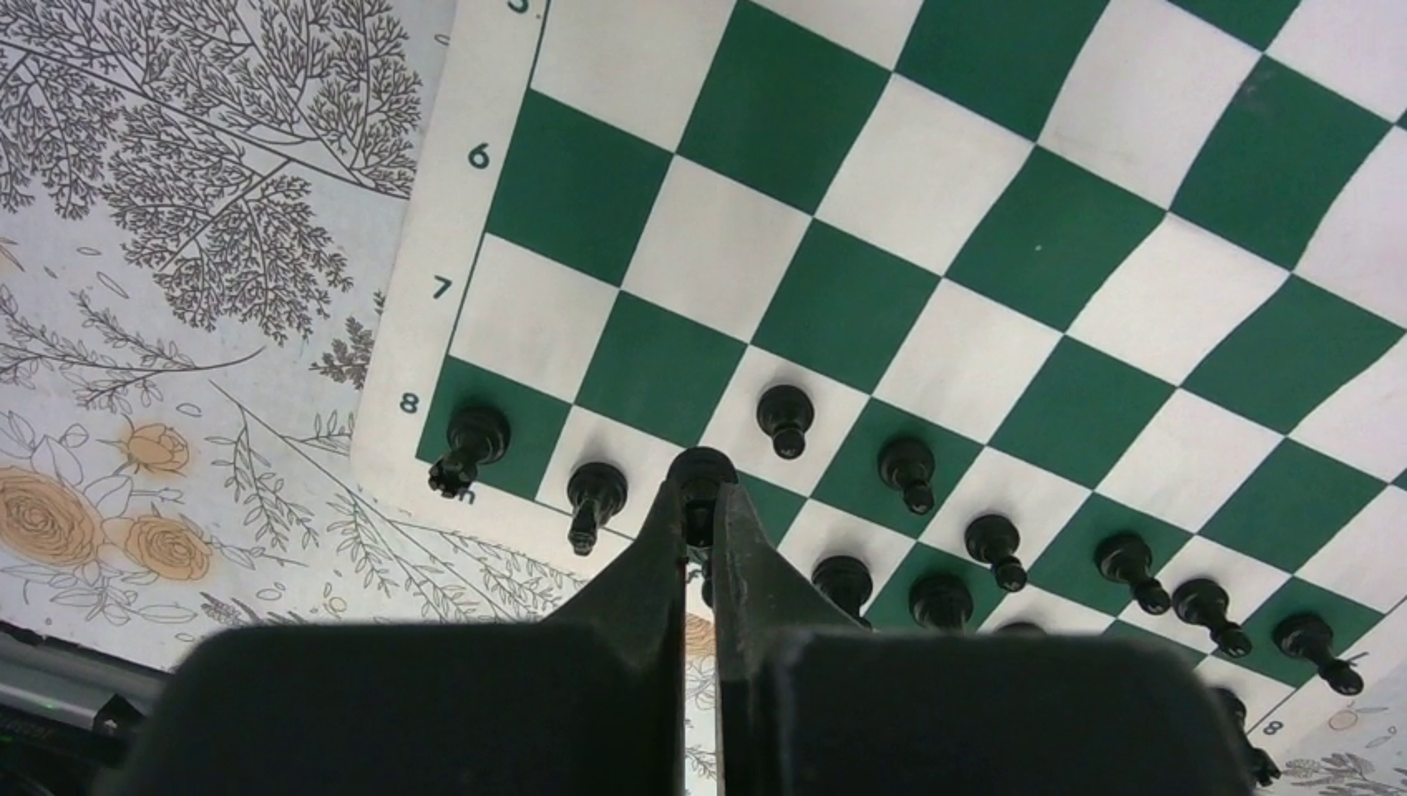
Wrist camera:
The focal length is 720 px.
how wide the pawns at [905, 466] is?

1.4 cm

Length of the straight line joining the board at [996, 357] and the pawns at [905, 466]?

3.8 cm

